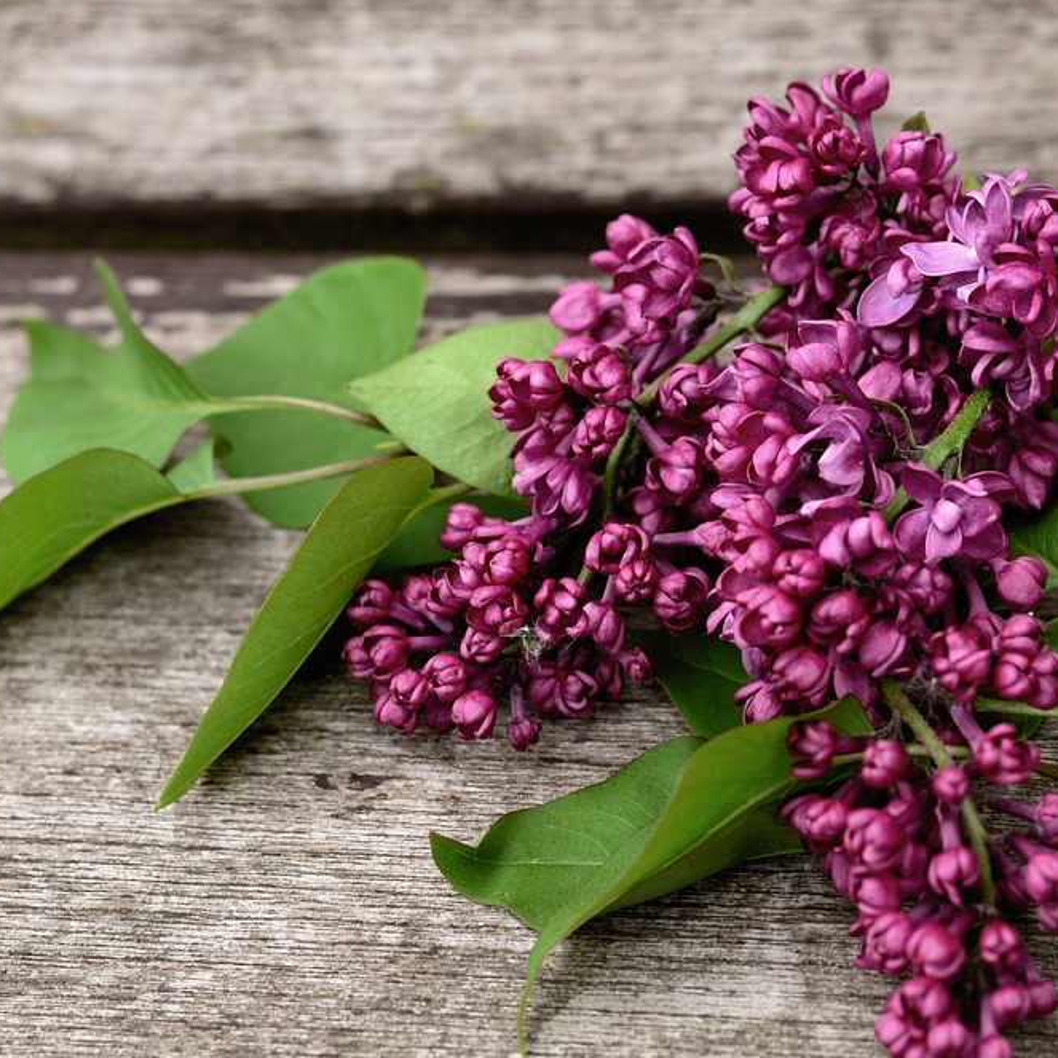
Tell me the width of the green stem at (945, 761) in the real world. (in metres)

0.002 m

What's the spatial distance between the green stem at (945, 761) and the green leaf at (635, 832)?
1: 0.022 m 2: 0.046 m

2

